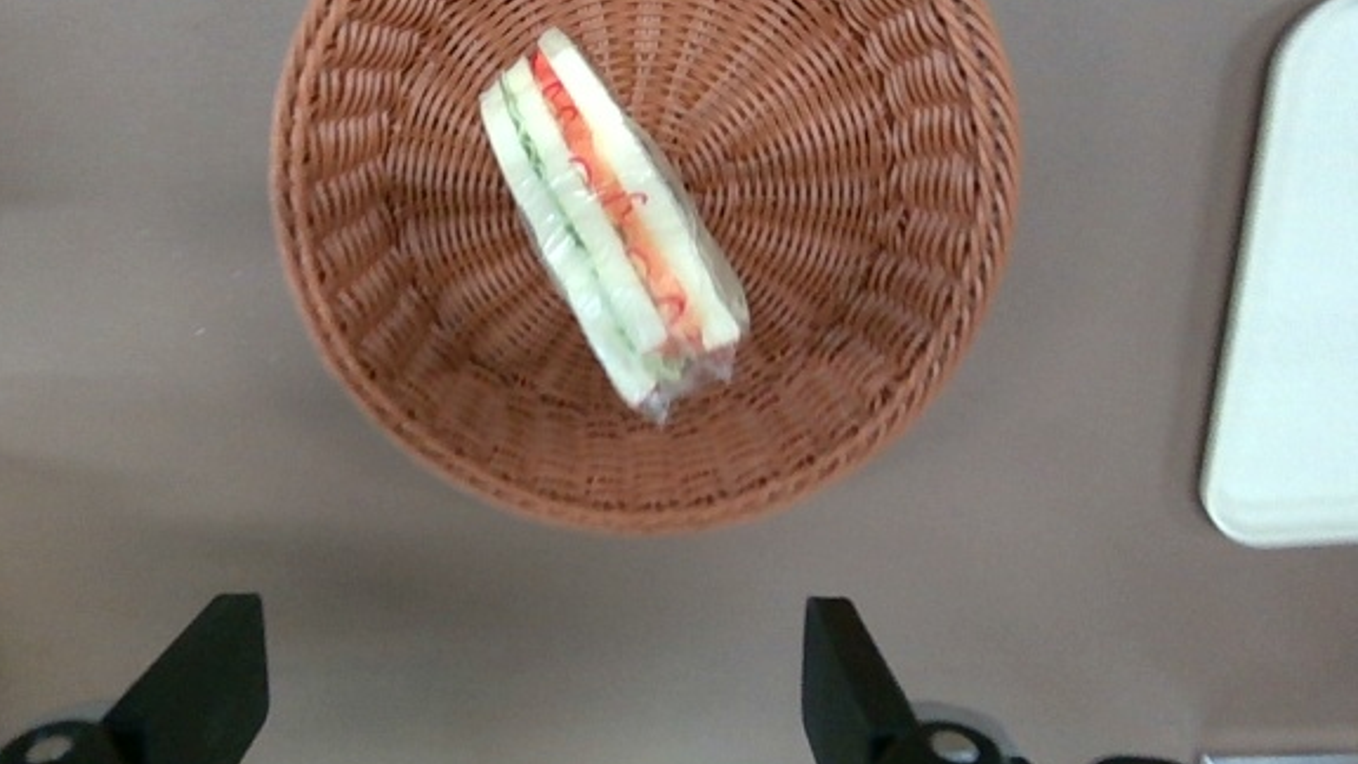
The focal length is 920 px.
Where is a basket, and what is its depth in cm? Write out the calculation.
Pixel: (769, 3)
Edges: (274, 162), (1017, 162)
Size in the image = 1017 - 274 = 743 px
Actual size ≈ 28.5 cm
Depth = focal length × actual size / size in the image = 920 × 28.5 / 743 = 35.3 cm
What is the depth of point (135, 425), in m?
0.452
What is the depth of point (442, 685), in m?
0.502
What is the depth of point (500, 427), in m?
0.416
